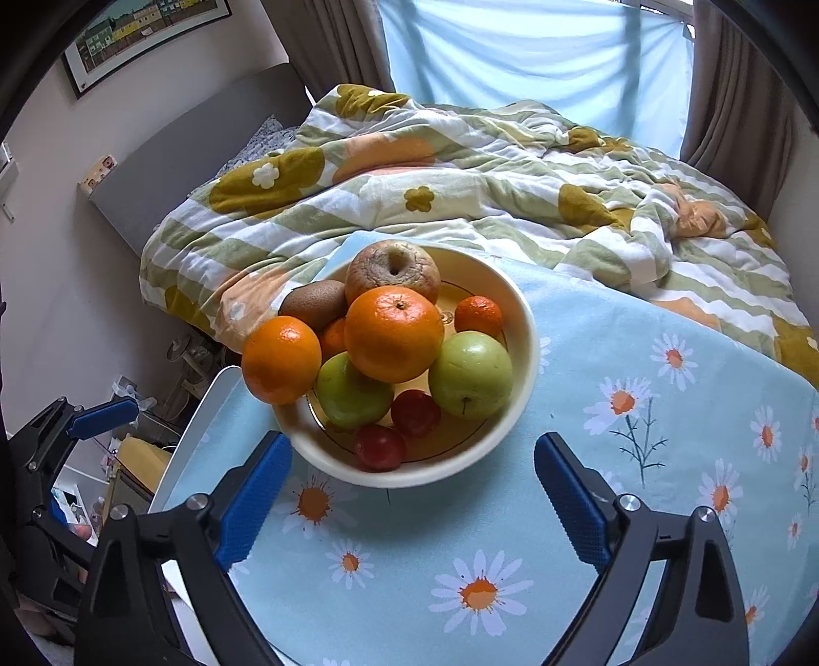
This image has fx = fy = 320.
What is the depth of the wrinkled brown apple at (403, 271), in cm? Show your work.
Physical size ≈ 6.6 cm
Endpoints: (347, 271), (438, 271)
Apparent size = 438 - 347 = 91 px
Depth = focal length · physical size / apparent size = 320 · 6.6 / 91 = 23.2 cm
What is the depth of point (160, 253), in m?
0.662
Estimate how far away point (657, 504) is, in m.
0.152
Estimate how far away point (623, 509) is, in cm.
6.2
